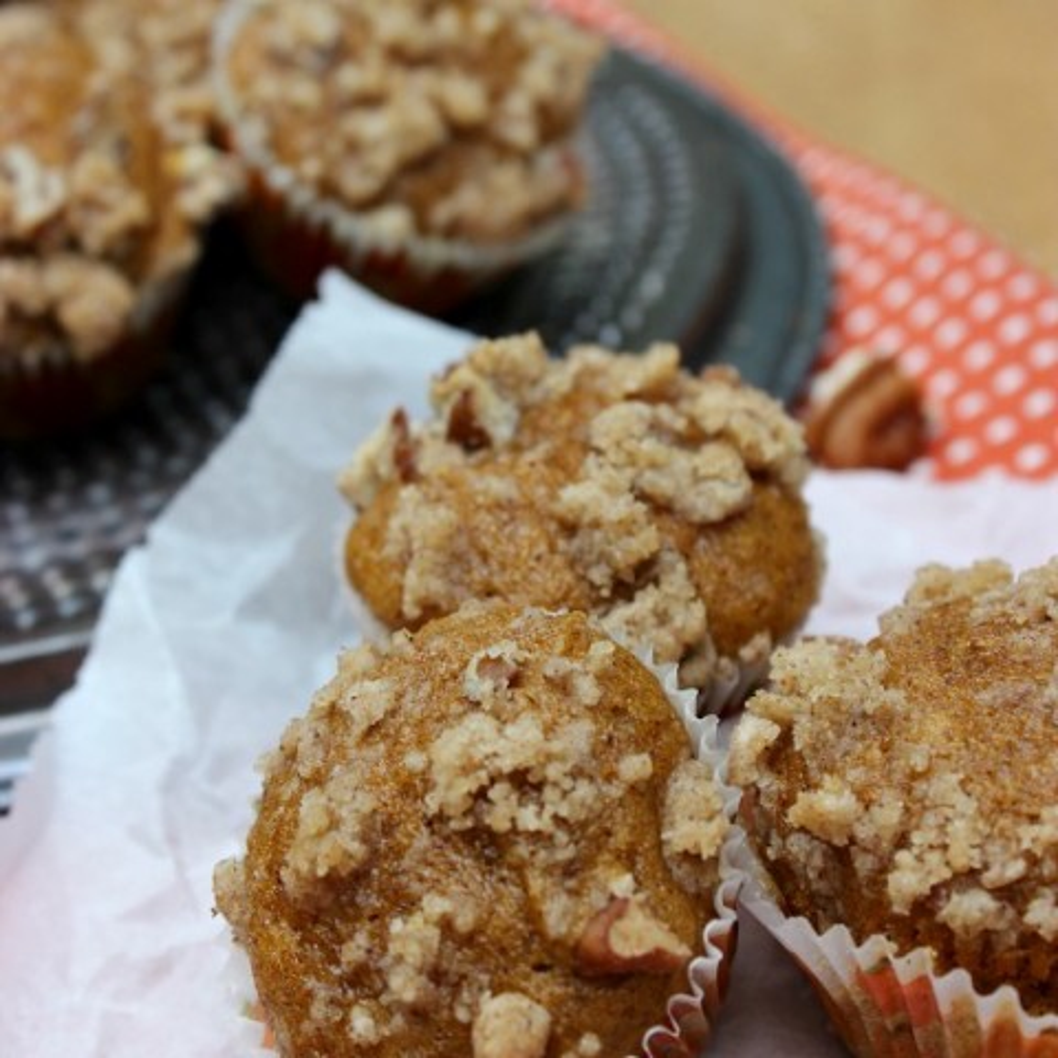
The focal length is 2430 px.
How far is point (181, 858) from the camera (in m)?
0.356
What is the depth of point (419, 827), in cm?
30.0
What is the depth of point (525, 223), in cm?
46.1
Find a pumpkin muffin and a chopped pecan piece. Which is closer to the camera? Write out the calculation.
Pumpkin muffin: at (596, 503), depth ≈ 34.1 cm
Chopped pecan piece: at (865, 415), depth ≈ 44.6 cm
Comparison: 34.1 < 44.6
Closer to the camera: pumpkin muffin
